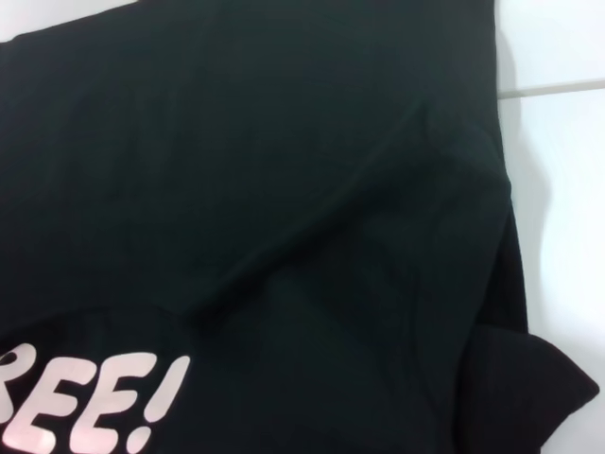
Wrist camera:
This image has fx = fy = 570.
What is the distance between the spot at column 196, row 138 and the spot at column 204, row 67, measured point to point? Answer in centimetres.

approx. 6.9 centimetres

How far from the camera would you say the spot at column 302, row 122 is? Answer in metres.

approx. 0.362 metres

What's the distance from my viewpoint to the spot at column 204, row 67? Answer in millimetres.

approx. 424 millimetres

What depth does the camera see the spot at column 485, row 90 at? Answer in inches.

approx. 13.0 inches

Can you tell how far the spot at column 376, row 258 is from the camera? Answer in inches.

approx. 11.5 inches

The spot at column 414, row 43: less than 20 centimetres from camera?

no

